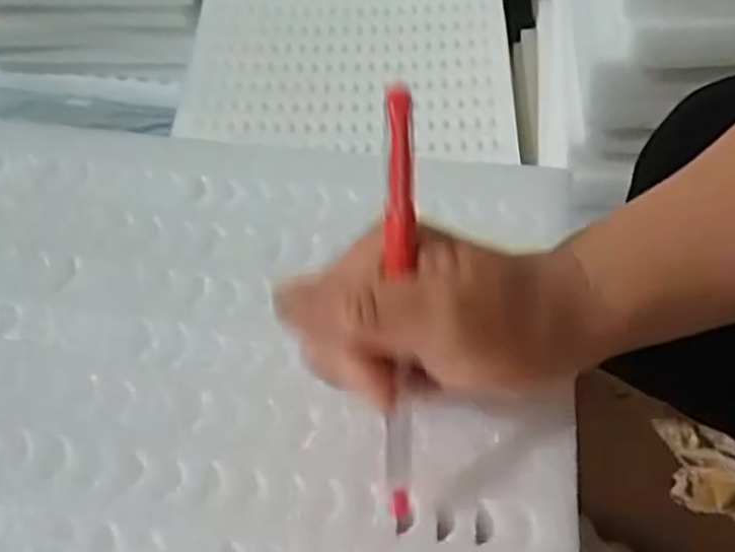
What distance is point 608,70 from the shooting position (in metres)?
0.532

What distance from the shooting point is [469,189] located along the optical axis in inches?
15.55

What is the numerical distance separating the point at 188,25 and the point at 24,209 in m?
0.658

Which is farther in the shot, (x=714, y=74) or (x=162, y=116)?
(x=162, y=116)

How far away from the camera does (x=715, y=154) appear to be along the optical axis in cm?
33.4

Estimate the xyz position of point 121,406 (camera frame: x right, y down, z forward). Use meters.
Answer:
(-0.100, 0.053, 0.328)

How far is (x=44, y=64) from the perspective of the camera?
1.054 m

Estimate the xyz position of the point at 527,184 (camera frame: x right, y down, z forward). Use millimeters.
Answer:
(81, -46, 399)

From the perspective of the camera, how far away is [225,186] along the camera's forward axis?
1.328ft

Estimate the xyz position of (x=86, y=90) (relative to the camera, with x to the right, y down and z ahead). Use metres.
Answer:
(-0.369, -0.243, 1.068)

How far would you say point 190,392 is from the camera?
13.14 inches

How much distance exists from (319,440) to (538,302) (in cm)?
10.8

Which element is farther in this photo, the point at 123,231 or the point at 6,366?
the point at 123,231

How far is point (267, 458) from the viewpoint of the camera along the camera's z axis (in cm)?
31.6

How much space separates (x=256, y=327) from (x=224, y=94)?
0.496 meters

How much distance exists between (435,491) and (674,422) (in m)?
0.119

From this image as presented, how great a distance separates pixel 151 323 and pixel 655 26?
359 millimetres

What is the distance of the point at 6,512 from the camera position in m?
0.296

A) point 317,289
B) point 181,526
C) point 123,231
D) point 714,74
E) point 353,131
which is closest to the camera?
point 317,289

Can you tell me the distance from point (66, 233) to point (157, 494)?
5.66 inches

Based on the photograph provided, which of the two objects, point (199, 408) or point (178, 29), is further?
point (178, 29)

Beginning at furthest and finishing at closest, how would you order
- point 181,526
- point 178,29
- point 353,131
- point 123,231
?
point 178,29 > point 353,131 > point 123,231 > point 181,526

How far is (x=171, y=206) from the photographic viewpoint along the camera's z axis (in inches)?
15.62
